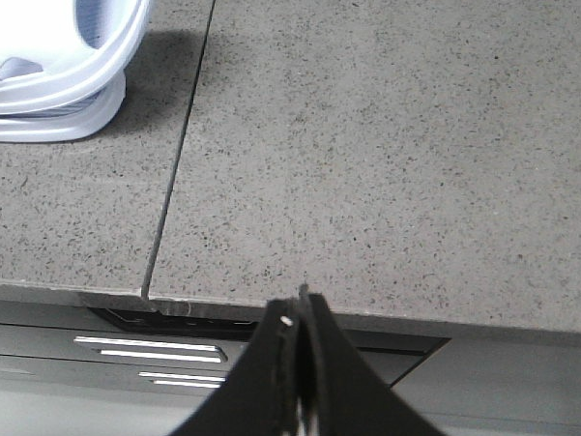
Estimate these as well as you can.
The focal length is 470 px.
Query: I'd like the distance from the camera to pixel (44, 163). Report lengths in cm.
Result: 34.1
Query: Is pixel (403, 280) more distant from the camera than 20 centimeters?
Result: Yes.
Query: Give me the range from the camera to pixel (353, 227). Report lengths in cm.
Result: 31.4
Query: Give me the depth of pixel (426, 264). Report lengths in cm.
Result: 30.2
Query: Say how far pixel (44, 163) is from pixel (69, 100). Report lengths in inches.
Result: 2.5
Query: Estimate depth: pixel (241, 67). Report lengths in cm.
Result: 37.9
